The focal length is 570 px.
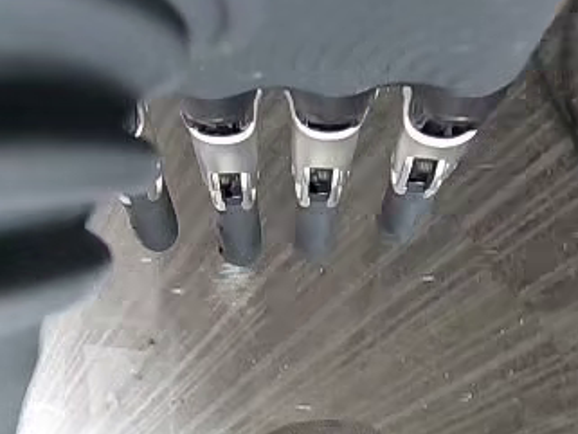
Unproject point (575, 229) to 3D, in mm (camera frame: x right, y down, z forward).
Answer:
(311, 17, 642)

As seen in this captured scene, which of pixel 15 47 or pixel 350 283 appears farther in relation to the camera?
pixel 350 283

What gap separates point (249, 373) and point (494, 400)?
471 millimetres

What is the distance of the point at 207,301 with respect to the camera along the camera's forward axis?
108.1 cm

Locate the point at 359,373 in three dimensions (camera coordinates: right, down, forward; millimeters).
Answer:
(113, 249, 884)

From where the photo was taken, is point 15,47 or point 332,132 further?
point 332,132

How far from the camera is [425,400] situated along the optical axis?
0.819 m

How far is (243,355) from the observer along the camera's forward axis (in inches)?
41.59

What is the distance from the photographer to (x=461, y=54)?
0.308ft

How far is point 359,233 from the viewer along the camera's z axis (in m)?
0.821

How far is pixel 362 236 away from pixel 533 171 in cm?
24.2

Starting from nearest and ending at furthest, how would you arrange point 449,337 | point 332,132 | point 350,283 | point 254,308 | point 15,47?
point 15,47 → point 332,132 → point 449,337 → point 350,283 → point 254,308

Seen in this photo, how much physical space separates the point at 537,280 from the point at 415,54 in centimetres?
65.4

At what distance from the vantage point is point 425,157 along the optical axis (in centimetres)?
15.8

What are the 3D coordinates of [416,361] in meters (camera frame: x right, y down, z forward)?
(0.187, 0.209, 0.813)

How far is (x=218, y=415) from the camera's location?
1.153m

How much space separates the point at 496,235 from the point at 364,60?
65.2 centimetres

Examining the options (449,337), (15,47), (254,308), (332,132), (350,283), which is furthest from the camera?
(254,308)

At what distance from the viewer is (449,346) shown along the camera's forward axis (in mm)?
774

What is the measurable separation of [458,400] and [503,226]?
0.866 ft

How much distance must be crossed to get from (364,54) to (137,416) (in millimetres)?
1443

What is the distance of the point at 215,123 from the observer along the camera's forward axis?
142 millimetres
